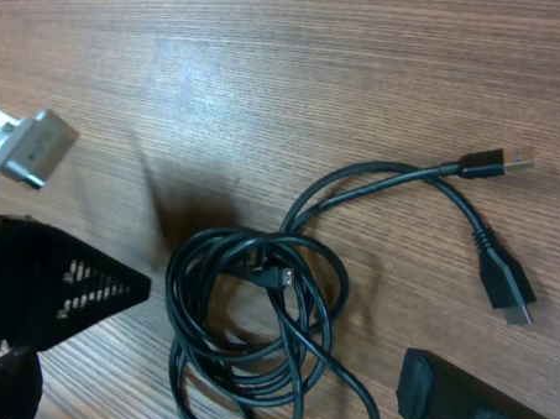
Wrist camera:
Along its longest axis, the plug at (506, 283) measures five centimetres.
